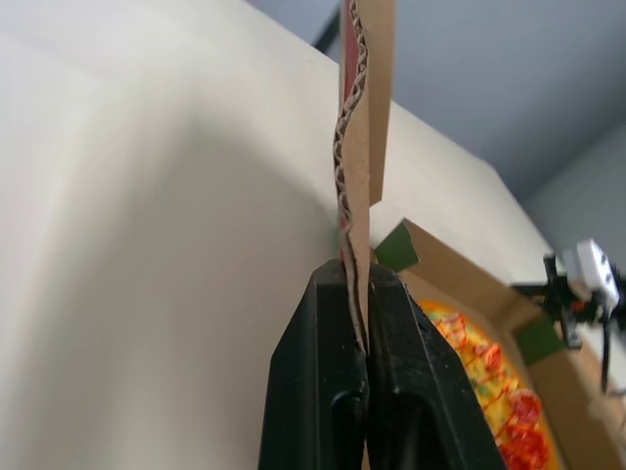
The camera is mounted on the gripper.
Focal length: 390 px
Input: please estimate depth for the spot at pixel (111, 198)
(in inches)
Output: 9.8 in, roughly.
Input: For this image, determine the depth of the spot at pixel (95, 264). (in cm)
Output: It's 21.3 cm away.
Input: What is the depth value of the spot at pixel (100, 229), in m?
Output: 0.229 m or so.
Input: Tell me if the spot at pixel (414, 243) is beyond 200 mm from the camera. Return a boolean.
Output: true
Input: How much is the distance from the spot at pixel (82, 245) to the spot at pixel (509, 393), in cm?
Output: Best guess: 31.9 cm.
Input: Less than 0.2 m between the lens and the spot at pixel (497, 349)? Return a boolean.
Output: false
